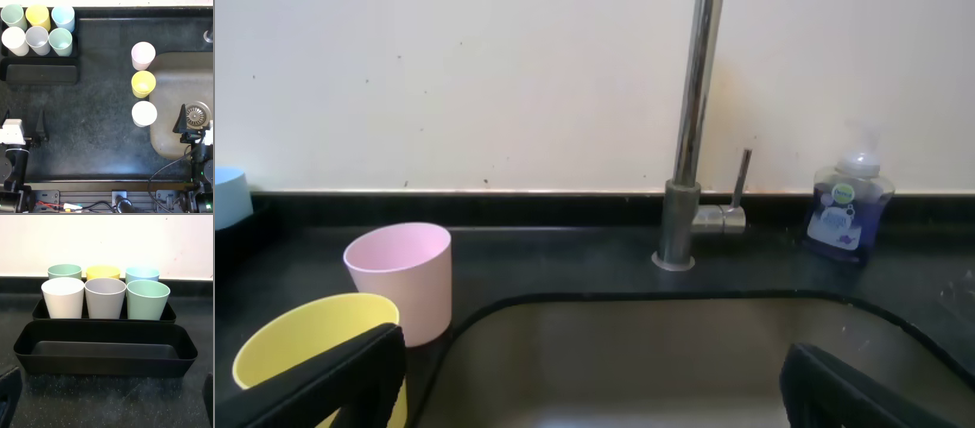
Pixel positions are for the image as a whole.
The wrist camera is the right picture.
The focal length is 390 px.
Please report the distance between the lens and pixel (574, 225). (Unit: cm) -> ~50.0 cm
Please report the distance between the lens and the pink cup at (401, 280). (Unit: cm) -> ~28.0 cm
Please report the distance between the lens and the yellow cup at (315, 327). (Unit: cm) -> ~24.3 cm
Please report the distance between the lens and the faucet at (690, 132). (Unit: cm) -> ~37.3 cm
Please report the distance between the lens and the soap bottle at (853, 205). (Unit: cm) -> ~43.1 cm
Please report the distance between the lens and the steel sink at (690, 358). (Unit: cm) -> ~35.8 cm
